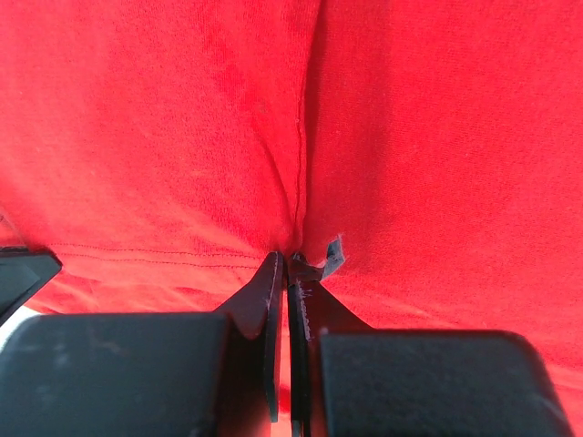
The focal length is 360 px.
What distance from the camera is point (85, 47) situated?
11.7 centimetres

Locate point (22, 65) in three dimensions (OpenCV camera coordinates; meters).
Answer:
(-0.099, -0.056, 0.129)

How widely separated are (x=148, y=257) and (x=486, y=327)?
15.2 cm

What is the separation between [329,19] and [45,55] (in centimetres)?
10.1

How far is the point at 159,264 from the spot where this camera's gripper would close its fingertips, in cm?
6.6

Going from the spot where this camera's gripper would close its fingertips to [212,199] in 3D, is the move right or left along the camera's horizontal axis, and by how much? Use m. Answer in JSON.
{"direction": "left", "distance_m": 0.029}

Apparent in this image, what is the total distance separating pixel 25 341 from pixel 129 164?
0.123 meters

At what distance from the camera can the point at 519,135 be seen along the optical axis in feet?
0.314

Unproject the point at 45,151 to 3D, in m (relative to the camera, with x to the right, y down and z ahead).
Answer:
(-0.107, -0.029, 0.153)

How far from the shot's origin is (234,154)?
12.7 cm

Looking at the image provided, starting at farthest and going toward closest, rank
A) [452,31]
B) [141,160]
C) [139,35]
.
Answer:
[141,160] > [139,35] > [452,31]

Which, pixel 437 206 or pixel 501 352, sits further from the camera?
pixel 437 206

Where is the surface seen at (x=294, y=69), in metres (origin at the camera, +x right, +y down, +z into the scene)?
(0.001, -0.043, 0.103)

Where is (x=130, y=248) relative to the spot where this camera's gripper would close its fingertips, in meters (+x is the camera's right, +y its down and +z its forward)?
(-0.077, -0.003, 0.026)

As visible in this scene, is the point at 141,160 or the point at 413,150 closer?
the point at 413,150

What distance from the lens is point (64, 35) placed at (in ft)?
0.383

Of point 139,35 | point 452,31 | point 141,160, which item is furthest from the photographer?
point 141,160

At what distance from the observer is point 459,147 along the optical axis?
0.102 m

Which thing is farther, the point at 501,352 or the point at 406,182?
the point at 406,182

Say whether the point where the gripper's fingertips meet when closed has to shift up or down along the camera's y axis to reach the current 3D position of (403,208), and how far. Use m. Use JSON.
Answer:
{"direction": "up", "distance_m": 0.021}

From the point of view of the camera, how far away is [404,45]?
0.301 feet

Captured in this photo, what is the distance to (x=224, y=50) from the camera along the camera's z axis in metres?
0.106

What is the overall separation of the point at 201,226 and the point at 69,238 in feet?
0.284

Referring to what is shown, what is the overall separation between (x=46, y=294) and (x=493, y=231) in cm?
25.9

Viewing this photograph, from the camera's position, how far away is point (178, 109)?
0.402 ft

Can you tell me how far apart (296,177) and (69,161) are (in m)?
0.102

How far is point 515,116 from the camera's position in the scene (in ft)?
0.307
